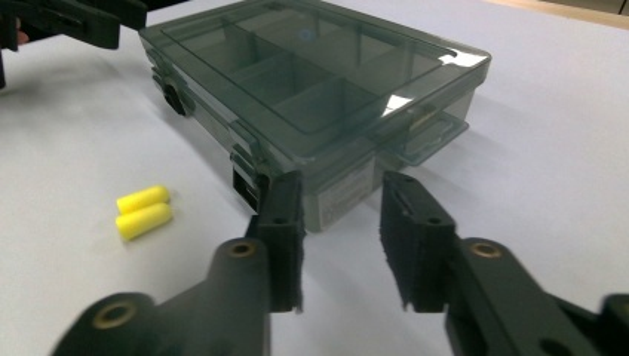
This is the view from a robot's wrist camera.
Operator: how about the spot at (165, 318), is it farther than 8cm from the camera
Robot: no
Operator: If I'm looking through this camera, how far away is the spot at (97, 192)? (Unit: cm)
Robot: Roughly 18.9cm from the viewpoint.
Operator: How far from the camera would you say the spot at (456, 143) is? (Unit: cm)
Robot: It's roughly 19.4cm from the lens.
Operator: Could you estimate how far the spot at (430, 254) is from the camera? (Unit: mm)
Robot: 72mm.
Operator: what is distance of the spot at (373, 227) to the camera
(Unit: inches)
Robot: Around 6.2in.
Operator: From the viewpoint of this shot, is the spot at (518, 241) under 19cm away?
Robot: yes
